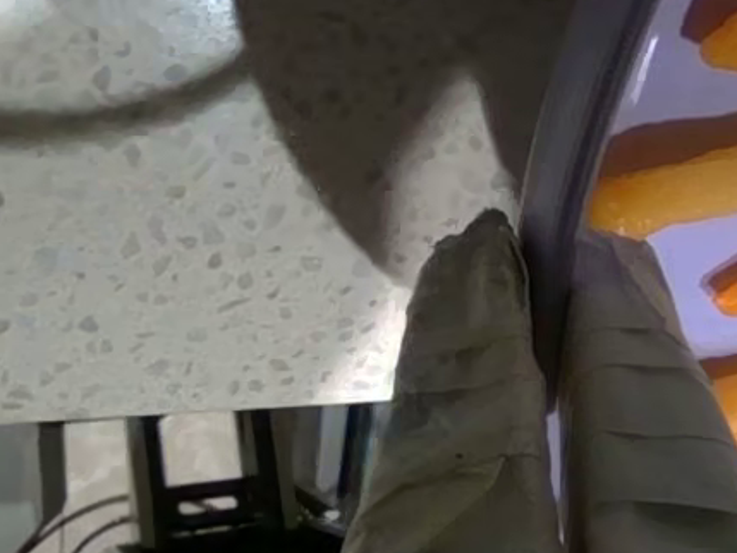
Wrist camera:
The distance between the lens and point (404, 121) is 7.5 inches.
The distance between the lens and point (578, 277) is 4.7 inches.
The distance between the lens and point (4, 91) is 6.6 inches.
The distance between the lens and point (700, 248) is 6.6 inches.
